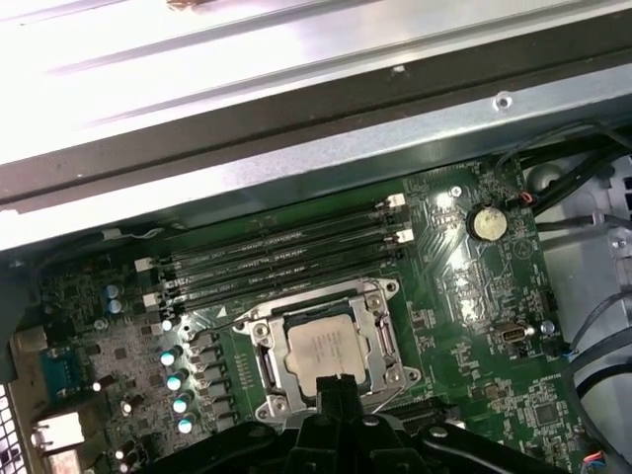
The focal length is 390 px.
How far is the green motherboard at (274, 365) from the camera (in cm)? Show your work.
Real size ≈ 27.7 cm
Opposite edges: (106, 400), (555, 309)
Size in the image = √((555 − 106)² + (400 − 309)²) = 458 px
Depth = focal length × real size ÷ size in the image = 390 × 27.7 ÷ 458 = 23.6 cm
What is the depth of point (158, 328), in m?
0.233
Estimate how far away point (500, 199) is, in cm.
23.8
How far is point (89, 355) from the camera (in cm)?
23.5
